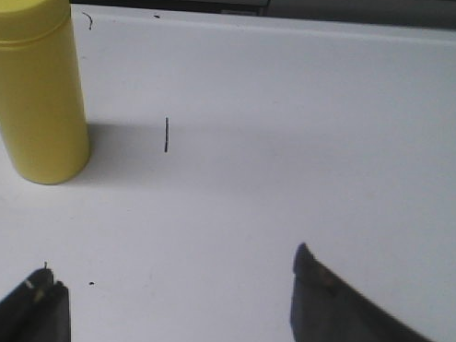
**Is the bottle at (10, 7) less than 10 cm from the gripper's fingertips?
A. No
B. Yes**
A

